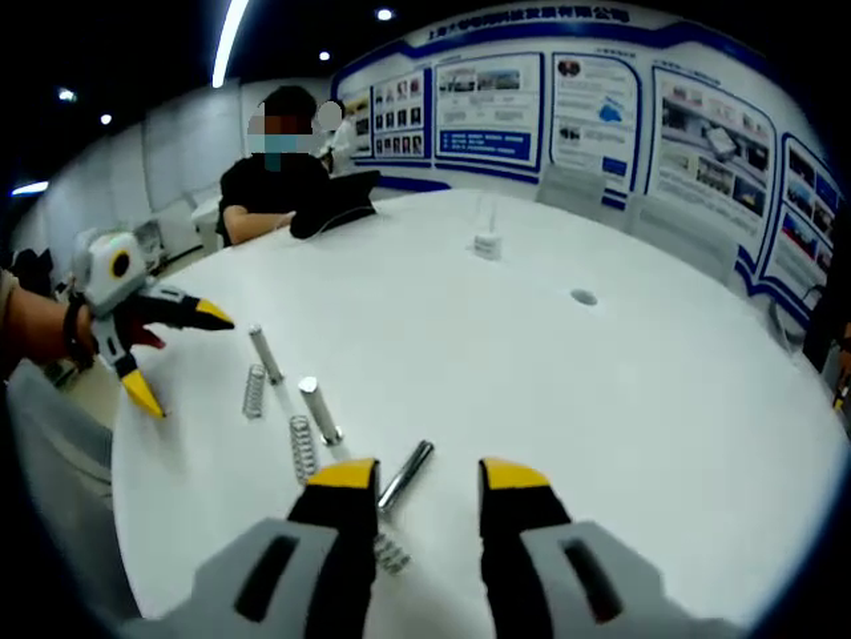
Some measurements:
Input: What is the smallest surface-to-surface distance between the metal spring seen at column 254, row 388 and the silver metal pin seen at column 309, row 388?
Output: 6.3 centimetres.
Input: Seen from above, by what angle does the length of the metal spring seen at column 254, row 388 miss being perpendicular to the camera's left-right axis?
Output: 16°.
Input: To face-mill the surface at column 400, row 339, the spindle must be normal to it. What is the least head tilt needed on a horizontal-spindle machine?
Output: 90°.
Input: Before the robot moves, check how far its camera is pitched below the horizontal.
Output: 35°.
